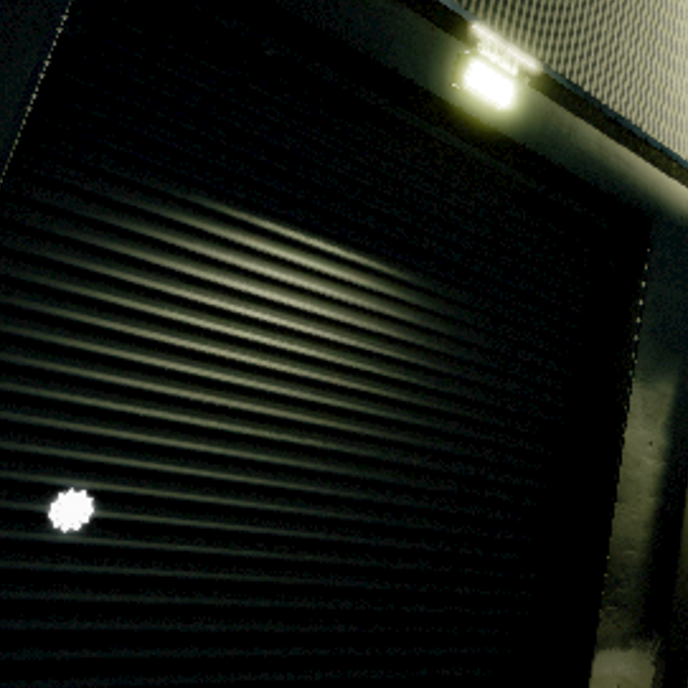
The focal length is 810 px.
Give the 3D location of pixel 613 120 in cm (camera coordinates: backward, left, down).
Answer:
(-615, -217, -182)

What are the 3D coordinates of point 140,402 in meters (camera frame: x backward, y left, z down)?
(-4.87, 1.07, 0.27)

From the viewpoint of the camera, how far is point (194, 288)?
4.99 metres

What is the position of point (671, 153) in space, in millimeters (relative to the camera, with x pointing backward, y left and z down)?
(-6575, -2851, -1666)

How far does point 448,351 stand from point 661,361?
2.24 metres

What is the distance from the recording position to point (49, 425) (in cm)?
464

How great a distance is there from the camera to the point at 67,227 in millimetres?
4605

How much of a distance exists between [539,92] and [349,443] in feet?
9.85

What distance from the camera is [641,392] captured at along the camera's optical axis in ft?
22.3

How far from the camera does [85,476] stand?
4.75m

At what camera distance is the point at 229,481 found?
5.19 metres

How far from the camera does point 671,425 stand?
706cm

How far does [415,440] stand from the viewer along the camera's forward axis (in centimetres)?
592

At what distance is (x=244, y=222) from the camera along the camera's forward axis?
5137 mm

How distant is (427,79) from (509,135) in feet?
2.74
